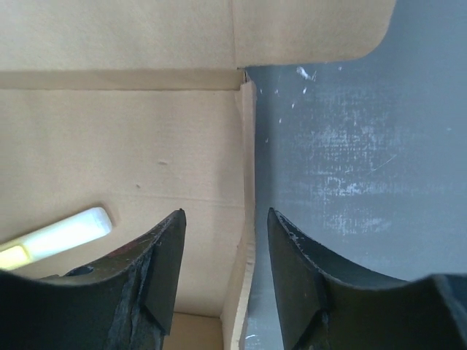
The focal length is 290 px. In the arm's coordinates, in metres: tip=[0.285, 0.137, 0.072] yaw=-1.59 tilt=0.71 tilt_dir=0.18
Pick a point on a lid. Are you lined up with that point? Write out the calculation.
Lid: at (52, 34)
Where the gripper would land, going straight down: (241, 190)
Offset right in the picture ≈ -0.078 m
Offset up in the picture ≈ 0.087 m
Picture right, in the arm's axes = (cos(yaw), sin(yaw)) = (cos(-1.59), sin(-1.59)) = (-0.019, -1.000)
Picture up, in the arm's axes = (-sin(yaw), cos(yaw)) = (1.000, -0.019)
Move = offset right × picture right + offset up × picture up = -0.078 × (-0.019, -1.000) + 0.087 × (1.000, -0.019) = (0.088, 0.076) m
New position = tip + move = (0.285, 0.137) + (0.088, 0.076) = (0.373, 0.213) m
Length of the move = √(0.088² + 0.076²) = 0.116 m
Lined up (within 0.02 m)? 0.116 ≥ 0.02, so no
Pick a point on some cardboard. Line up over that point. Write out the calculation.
Cardboard: at (127, 100)
Where the gripper would land, going straight down: (241, 190)
Offset right in the picture ≈ -0.082 m
Offset up in the picture ≈ 0.063 m
Picture right, in the arm's axes = (cos(yaw), sin(yaw)) = (cos(-1.59), sin(-1.59)) = (-0.019, -1.000)
Picture up, in the arm's axes = (-sin(yaw), cos(yaw)) = (1.000, -0.019)
Move = offset right × picture right + offset up × picture up = -0.082 × (-0.019, -1.000) + 0.063 × (1.000, -0.019) = (0.065, 0.081) m
New position = tip + move = (0.285, 0.137) + (0.065, 0.081) = (0.350, 0.218) m
Length of the move = √(0.065² + 0.081²) = 0.104 m
Lined up already (within 0.02 m)? 0.104 ≥ 0.02, so no
